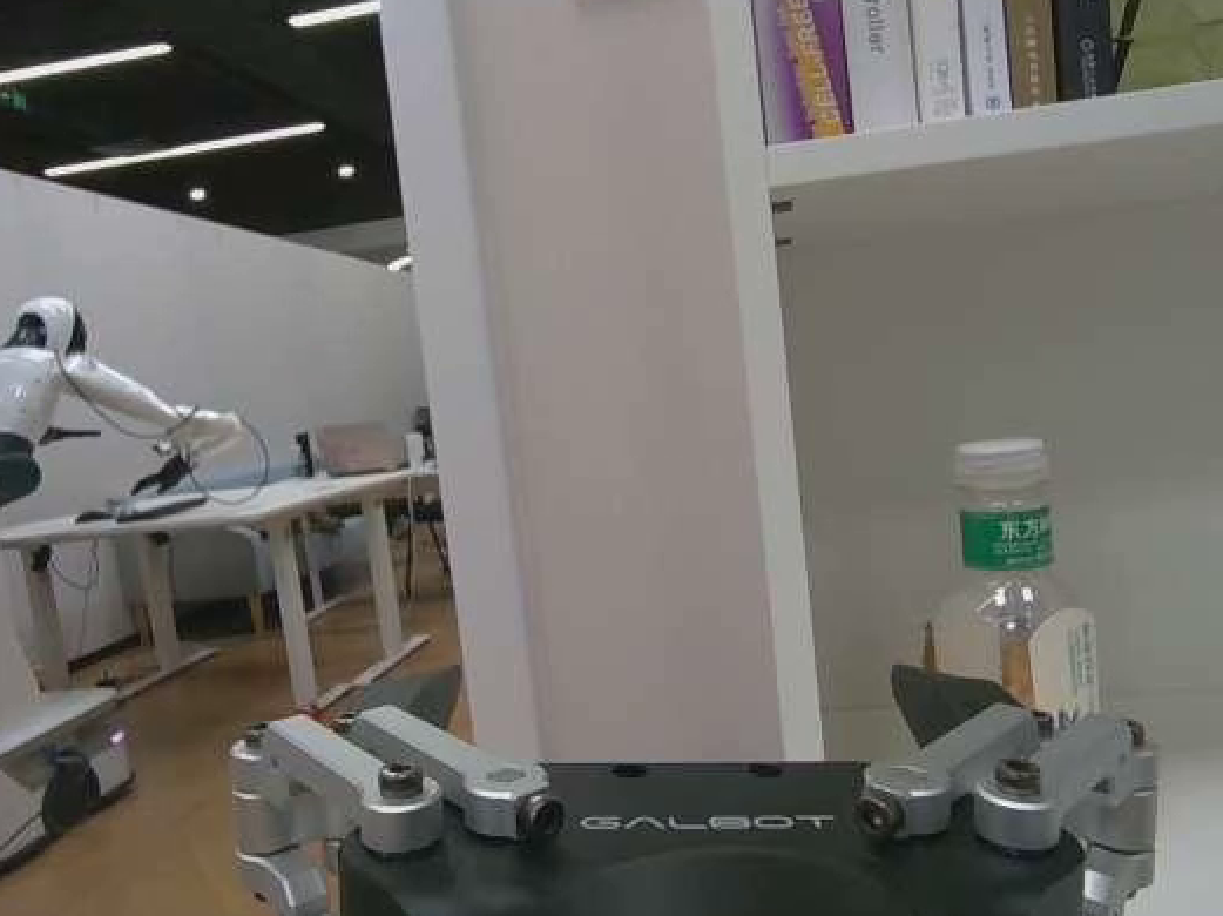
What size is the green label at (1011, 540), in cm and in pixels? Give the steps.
Physical size: about 3.8 cm
Edges: (964, 543), (1051, 538)
Apparent size = sqrt((1051 - 964)^2 + (543 - 538)^2) = 87 px
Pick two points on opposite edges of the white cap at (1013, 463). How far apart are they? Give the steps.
Physical size: about 4.1 cm
Edges: (956, 463), (1048, 463)
Apparent size = 1048 - 956 = 92 px
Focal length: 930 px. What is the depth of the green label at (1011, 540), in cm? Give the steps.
Distance from the camera = focal length * physical size / apparent size = 930 * 3.8 / 87 = 40.6 cm
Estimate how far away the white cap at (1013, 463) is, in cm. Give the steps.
Distance from the camera = focal length * physical size / apparent size = 930 * 4.1 / 92 = 41.4 cm
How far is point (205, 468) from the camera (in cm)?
316.5
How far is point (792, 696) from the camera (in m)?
0.42
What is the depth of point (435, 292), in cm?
68.2
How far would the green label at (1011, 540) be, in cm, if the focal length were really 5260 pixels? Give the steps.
Distance from the camera = focal length * physical size / apparent size = 5260 * 3.8 / 87 = 229.7 cm
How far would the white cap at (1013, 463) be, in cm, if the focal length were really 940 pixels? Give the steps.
Distance from the camera = focal length * physical size / apparent size = 940 * 4.1 / 92 = 41.9 cm
